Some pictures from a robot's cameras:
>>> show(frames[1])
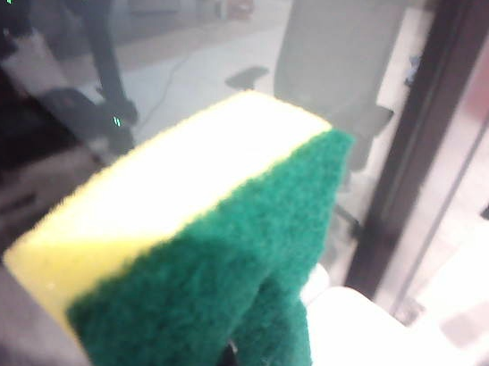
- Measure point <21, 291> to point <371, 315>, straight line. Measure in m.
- 0.616 metres
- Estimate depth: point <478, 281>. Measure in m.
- 1.755 metres
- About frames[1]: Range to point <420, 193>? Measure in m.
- 0.722 metres
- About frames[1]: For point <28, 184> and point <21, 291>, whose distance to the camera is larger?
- Point <28, 184>
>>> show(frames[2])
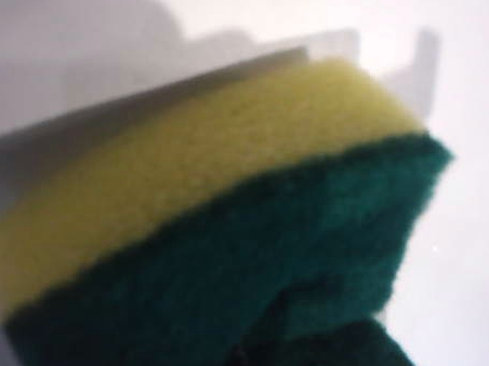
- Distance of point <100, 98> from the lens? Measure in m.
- 0.076 metres
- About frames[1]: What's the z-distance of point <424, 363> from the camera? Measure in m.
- 0.660 metres
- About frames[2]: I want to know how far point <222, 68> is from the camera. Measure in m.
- 0.084 metres
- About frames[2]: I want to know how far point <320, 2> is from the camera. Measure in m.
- 0.086 metres
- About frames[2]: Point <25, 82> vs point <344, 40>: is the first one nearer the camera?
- Yes
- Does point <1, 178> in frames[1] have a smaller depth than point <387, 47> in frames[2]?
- No
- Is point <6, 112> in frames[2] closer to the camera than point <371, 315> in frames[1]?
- Yes
